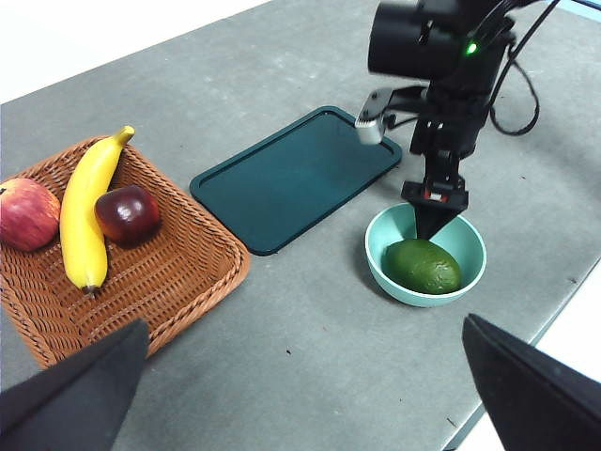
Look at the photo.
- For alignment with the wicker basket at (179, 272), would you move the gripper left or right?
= left
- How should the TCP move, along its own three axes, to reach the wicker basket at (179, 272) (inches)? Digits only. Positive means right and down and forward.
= (-5.5, +5.4, +12.1)
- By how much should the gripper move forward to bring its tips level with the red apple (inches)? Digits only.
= 12.0
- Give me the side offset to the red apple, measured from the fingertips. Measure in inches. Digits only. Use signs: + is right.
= -11.2
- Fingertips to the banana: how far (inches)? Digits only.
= 16.2
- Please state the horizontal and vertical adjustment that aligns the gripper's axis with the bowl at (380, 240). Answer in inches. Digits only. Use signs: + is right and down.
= (+3.2, +4.3)
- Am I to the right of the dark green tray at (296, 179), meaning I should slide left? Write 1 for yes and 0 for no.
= 1
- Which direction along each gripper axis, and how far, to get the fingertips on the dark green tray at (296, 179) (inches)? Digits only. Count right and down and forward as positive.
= (-0.6, +2.6, +17.1)
